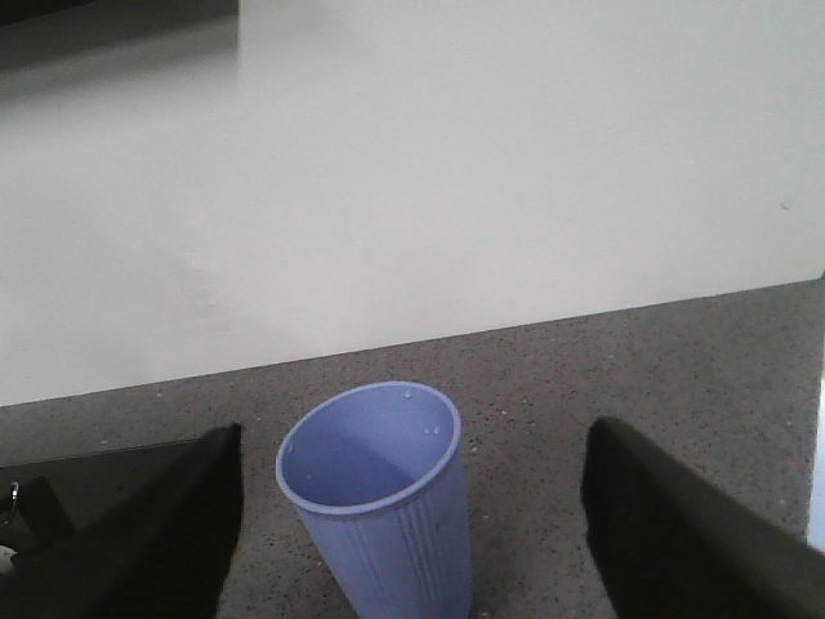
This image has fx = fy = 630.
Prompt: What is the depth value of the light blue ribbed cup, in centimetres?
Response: 33.2 centimetres

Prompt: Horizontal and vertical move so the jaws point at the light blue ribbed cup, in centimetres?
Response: left: 2.3 centimetres, then down: 13.0 centimetres

